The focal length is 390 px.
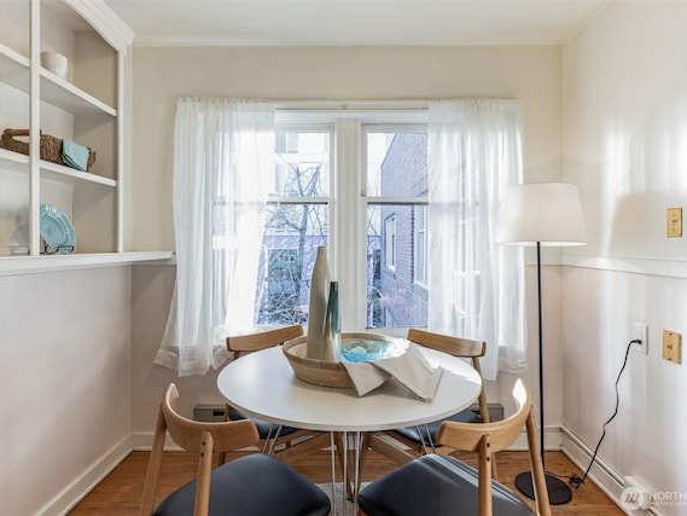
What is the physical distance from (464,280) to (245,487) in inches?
62.4

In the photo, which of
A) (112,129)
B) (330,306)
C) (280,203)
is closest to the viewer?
(330,306)

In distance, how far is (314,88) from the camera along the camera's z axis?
2364mm

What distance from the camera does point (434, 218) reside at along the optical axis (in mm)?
2277

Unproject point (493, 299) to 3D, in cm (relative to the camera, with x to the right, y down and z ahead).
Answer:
(87, 24, 224)

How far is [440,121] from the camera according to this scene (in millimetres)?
2278

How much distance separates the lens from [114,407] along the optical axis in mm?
2243

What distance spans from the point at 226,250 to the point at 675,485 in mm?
2367

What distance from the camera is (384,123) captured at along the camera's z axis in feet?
8.08

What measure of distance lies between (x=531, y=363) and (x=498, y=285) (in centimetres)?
56

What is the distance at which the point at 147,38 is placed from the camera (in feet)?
7.54

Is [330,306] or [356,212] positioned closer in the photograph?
[330,306]

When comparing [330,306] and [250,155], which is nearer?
[330,306]

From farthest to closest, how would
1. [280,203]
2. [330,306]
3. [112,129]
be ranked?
[280,203], [112,129], [330,306]

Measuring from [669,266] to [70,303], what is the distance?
105 inches

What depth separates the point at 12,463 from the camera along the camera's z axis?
1548 millimetres

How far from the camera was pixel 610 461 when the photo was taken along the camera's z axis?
6.43 ft

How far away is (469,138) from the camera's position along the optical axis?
2262 mm

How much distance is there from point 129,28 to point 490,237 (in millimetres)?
2330

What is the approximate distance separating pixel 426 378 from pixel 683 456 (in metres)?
1.17

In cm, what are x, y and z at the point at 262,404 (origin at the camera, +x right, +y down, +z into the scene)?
(-24, 43, 113)

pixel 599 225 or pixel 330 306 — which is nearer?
pixel 330 306

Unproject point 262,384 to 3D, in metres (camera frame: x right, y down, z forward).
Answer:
(-0.27, 0.42, 1.29)
